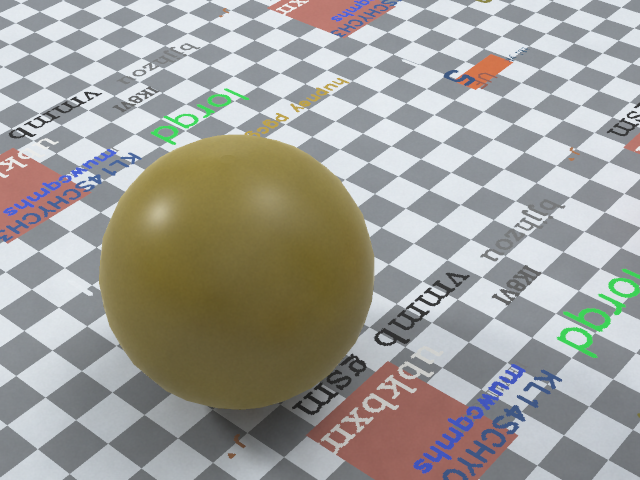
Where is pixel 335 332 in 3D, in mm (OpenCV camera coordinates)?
(4, 23, 276)

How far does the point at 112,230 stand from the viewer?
28.0 cm

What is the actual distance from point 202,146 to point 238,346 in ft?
0.17

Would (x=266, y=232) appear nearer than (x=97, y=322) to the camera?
Yes

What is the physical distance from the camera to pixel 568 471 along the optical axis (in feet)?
0.94

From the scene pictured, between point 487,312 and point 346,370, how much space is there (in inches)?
1.91

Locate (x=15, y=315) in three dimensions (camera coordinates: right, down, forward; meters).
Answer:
(-0.092, 0.023, 0.339)

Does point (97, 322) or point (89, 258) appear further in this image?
point (89, 258)

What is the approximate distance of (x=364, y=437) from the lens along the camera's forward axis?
29.9cm

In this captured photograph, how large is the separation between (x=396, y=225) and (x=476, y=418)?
3.40 inches

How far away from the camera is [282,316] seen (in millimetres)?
264

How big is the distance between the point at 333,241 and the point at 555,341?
0.292 feet

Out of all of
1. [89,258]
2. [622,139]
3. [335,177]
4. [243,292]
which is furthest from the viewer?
[622,139]

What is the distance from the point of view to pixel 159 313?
266mm

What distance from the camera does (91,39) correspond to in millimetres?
472

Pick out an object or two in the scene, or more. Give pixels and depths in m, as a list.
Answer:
- ball [236, 272]: 0.261 m

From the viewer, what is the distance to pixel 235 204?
26.5 centimetres

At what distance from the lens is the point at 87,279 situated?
1.153 feet
